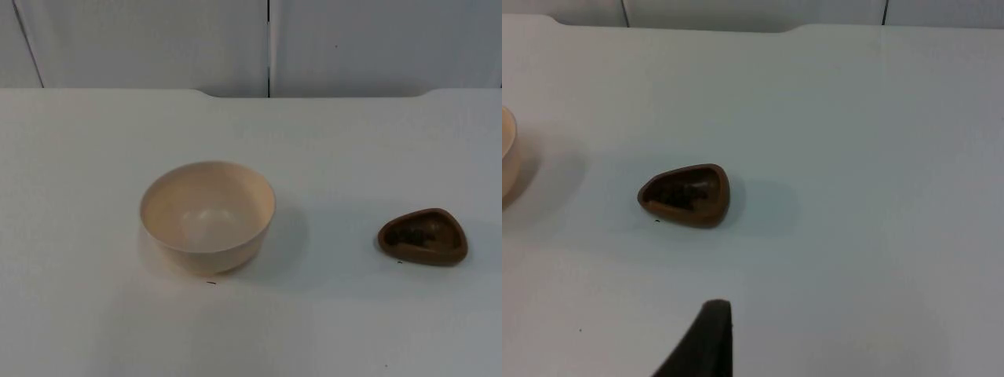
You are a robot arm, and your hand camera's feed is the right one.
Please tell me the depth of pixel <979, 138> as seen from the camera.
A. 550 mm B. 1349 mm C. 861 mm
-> A.
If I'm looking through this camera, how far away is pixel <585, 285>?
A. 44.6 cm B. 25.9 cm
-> A.
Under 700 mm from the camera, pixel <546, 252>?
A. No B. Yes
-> B.
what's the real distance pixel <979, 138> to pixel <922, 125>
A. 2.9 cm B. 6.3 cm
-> B.
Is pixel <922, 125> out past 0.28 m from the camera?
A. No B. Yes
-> B.
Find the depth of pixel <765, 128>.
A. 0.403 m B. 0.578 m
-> B.
